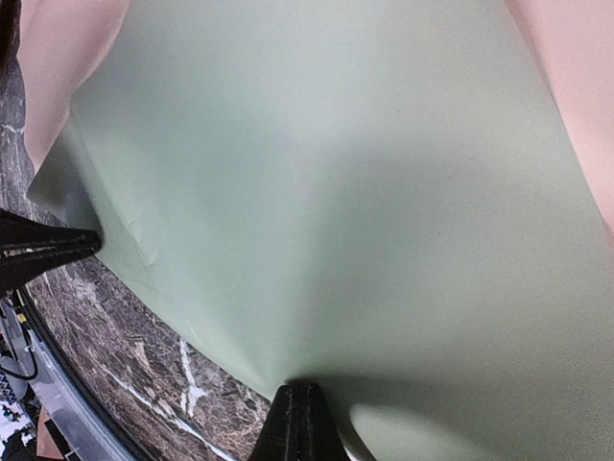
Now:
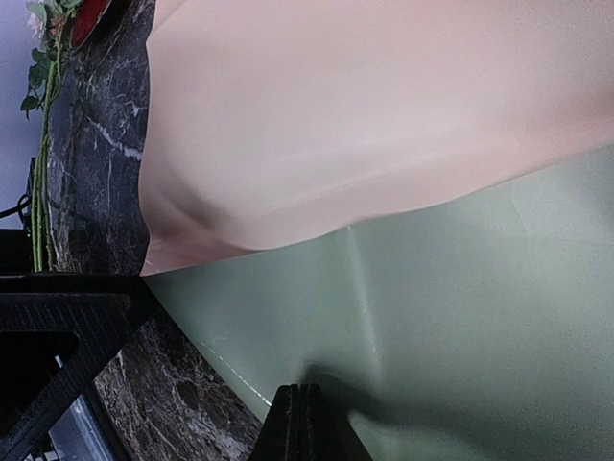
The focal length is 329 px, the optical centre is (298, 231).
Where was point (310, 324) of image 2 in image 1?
[81, 161]
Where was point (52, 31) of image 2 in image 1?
out of view
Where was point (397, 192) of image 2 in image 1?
[89, 69]
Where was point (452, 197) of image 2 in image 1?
[101, 56]
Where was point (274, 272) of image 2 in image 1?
[68, 144]
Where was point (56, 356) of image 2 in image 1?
out of view
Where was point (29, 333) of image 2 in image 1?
out of view
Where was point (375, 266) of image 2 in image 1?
[88, 110]
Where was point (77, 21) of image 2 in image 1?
out of view
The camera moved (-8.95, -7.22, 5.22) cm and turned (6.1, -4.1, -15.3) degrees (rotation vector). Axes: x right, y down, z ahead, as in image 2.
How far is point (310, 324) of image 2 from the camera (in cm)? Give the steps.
In image 1: (81, 161)
Lens distortion: too large to triangulate
Estimated depth ≈ 9.4 cm
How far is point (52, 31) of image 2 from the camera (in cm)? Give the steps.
In image 1: out of view, so can't triangulate
Estimated depth ≈ 25.8 cm
